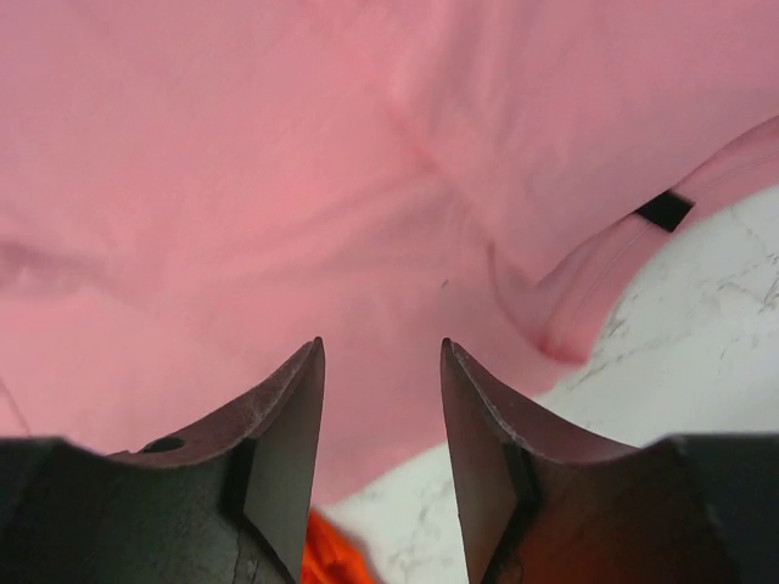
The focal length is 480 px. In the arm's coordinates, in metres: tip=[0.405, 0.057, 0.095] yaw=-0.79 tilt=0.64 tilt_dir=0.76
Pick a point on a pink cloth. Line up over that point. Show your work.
Pink cloth: at (239, 179)
Spot straight below the gripper: (379, 297)
Offset right in the image ~ -0.063 m
Offset up in the image ~ 0.056 m
Image right, in the arm's axes = (cos(yaw), sin(yaw)) = (cos(-0.79), sin(-0.79)) = (0.704, -0.710)
Image up, in the arm's axes = (-sin(yaw), cos(yaw)) = (0.710, 0.704)
Move = offset right * image right + offset up * image up = -0.063 * (0.704, -0.710) + 0.056 * (0.710, 0.704) = (-0.005, 0.084) m
Target = tip + move = (0.405, 0.057) + (-0.005, 0.084) = (0.400, 0.141) m
Length of the move = sqrt((-0.005)**2 + 0.084**2) = 0.084 m
Lined up before the move (within 0.02 m)? 0.084 >= 0.02, so no
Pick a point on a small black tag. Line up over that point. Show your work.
Small black tag: at (666, 209)
Spot straight below the gripper: (379, 297)
Offset right in the image ~ 0.129 m
Offset up in the image ~ 0.042 m
Image right, in the arm's axes = (cos(yaw), sin(yaw)) = (cos(-0.79), sin(-0.79)) = (0.704, -0.710)
Image up, in the arm's axes = (-sin(yaw), cos(yaw)) = (0.710, 0.704)
Move = offset right * image right + offset up * image up = 0.129 * (0.704, -0.710) + 0.042 * (0.710, 0.704) = (0.121, -0.062) m
Target = tip + move = (0.405, 0.057) + (0.121, -0.062) = (0.526, -0.005) m
Length of the move = sqrt(0.121**2 + (-0.062)**2) = 0.136 m
Lined up before the move (within 0.02 m)? 0.136 >= 0.02, so no
